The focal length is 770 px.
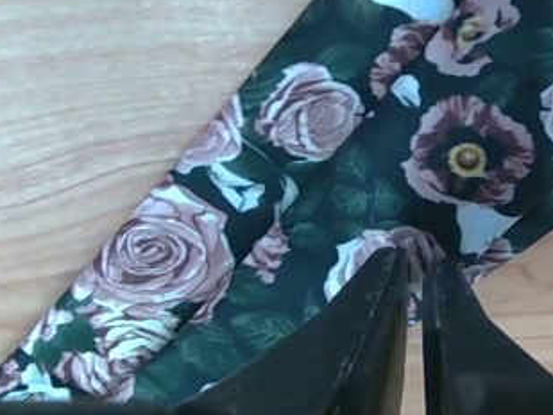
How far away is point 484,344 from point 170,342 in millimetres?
101

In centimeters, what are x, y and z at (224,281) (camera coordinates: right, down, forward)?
(-1.0, 1.5, 16.8)

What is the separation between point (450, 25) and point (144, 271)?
0.084m

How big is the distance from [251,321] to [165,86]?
0.053 m

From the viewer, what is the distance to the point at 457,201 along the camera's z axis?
14.2 centimetres

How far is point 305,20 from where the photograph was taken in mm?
135

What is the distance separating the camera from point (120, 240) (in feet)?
0.555

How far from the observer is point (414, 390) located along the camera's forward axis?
0.182m

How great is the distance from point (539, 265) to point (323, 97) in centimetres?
5.9

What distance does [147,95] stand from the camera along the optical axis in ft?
0.512

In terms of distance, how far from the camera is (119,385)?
0.629 feet

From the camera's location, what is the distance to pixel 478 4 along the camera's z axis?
12.4 cm

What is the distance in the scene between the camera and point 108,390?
7.64 inches

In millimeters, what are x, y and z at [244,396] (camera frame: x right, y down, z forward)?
(-3, 19, 81)

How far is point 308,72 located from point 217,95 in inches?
0.87

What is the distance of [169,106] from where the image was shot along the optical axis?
0.156m

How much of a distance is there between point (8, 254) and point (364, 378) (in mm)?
109

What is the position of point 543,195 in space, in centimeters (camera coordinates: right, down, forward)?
(5.0, -0.2, 13.9)
